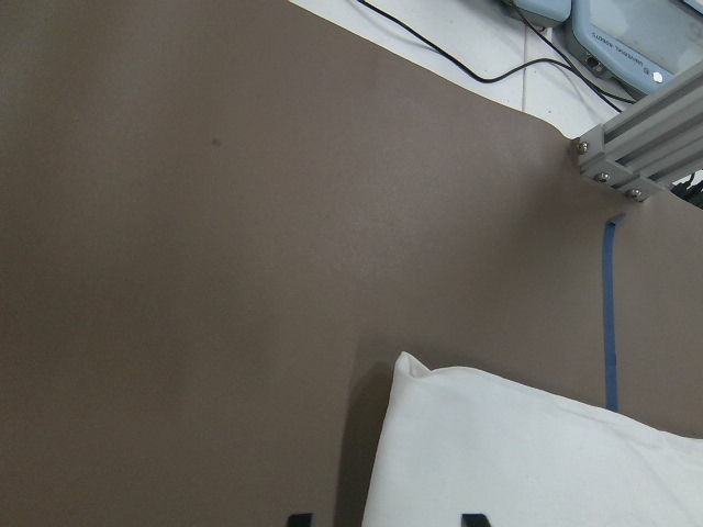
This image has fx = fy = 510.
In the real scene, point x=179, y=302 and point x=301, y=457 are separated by 9.0 cm, point to point.
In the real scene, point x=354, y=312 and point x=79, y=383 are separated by 13.0 cm, point to point.
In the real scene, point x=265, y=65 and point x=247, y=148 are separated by 5.8 cm, point to point.
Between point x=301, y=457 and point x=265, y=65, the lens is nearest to point x=301, y=457.
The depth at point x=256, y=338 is 24.3 cm.
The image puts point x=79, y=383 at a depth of 20.7 cm.
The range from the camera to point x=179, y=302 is 23.4 cm.
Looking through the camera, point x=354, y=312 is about 26.9 cm away.
